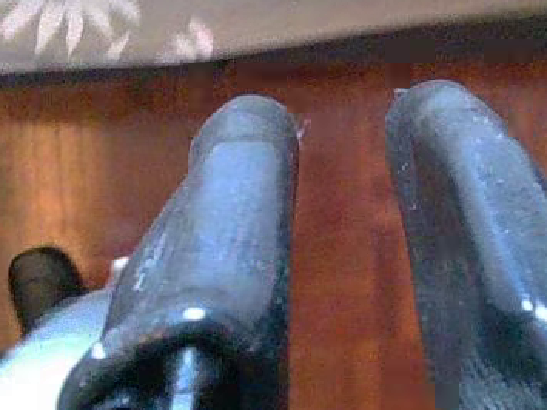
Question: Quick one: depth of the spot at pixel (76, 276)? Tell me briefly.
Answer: In this image, the depth of the spot at pixel (76, 276) is roughly 699 millimeters.

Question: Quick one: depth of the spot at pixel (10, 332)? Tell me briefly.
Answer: In this image, the depth of the spot at pixel (10, 332) is roughly 724 millimeters.

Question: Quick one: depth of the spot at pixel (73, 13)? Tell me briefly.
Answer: In this image, the depth of the spot at pixel (73, 13) is roughly 366 millimeters.

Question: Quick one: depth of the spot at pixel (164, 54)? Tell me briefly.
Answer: In this image, the depth of the spot at pixel (164, 54) is roughly 418 millimeters.

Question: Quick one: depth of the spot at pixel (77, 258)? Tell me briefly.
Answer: In this image, the depth of the spot at pixel (77, 258) is roughly 710 millimeters.

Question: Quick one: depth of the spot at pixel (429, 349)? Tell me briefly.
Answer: In this image, the depth of the spot at pixel (429, 349) is roughly 75 millimeters.

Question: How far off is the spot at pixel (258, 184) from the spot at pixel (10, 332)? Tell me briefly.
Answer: Going straight from the spot at pixel (10, 332) to the spot at pixel (258, 184) covers 733 millimeters.

